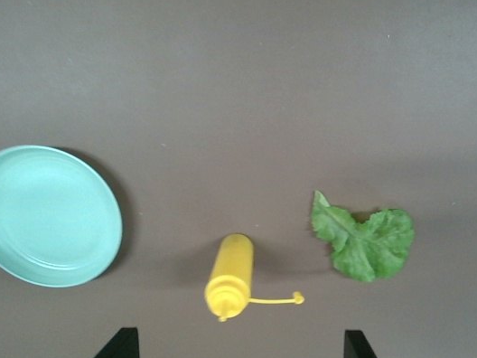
> If the hand keeps moving straight where it points, how far until the fingertips are level with the mint-green plate located at <50, 226> in cm?
32.6 centimetres
> If the hand keeps moving straight where it points, how far until the fingertips are level with the yellow squeeze bottle located at <228, 289> in cm?
19.5 centimetres
> If the hand keeps moving straight where it points, how far until the fingertips are level with the green lettuce leaf located at <370, 249> in cm?
33.4 centimetres
> On which side, left or right, of the fingers is the mint-green plate located at <50, 226>?
left
> Does aligning the hand with the yellow squeeze bottle located at <228, 289> involve moving right? Yes or no?
no
